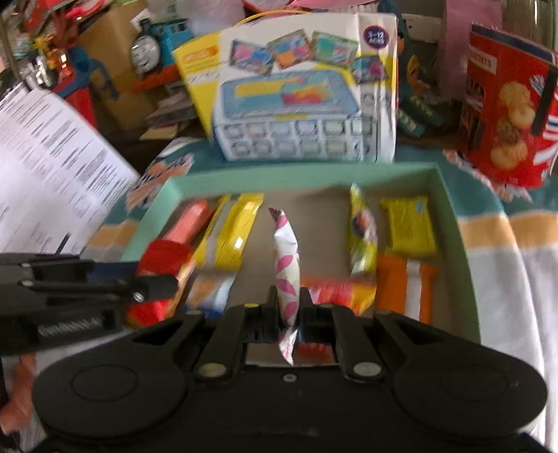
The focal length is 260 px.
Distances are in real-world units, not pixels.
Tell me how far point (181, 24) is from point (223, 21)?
3.93 inches

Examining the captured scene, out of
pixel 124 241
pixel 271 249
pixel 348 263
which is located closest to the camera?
pixel 348 263

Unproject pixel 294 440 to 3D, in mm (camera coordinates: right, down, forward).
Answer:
(2, 38, 35)

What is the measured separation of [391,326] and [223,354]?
0.05 metres

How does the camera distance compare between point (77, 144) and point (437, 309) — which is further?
point (77, 144)

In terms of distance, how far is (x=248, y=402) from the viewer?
0.05 m

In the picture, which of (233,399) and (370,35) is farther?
(370,35)

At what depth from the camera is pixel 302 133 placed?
1.255 ft

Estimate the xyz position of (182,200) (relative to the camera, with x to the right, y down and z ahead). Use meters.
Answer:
(-0.155, -0.041, 0.402)

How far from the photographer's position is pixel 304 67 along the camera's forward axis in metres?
0.29

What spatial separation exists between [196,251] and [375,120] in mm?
296

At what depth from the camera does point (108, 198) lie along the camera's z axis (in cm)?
48.9

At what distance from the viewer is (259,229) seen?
33.9cm

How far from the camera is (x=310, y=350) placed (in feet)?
0.73

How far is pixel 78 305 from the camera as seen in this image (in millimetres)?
90

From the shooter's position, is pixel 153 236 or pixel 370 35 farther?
pixel 153 236

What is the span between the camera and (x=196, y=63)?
0.32 m

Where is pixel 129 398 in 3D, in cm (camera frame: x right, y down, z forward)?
(-3.2, 3.6, 4.0)

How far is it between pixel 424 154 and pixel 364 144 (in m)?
0.11

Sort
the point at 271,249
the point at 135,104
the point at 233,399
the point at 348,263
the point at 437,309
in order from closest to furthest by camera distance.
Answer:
the point at 233,399
the point at 437,309
the point at 348,263
the point at 271,249
the point at 135,104

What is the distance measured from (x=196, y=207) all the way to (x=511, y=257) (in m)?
0.43

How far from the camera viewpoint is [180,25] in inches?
17.82

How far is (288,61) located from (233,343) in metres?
0.33
